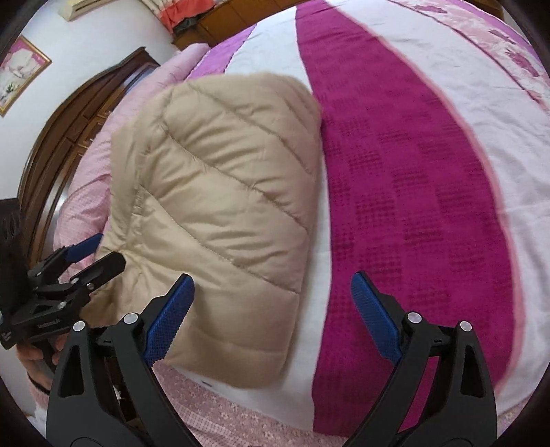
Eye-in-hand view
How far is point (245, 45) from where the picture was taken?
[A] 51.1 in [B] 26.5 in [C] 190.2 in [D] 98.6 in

B

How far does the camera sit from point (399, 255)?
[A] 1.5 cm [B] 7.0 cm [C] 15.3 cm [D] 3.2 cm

C

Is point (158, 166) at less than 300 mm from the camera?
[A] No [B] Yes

B

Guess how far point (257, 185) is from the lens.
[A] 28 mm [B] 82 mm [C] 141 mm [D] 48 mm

C

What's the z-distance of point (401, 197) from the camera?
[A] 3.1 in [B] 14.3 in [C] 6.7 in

C

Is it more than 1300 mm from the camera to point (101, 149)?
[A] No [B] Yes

A

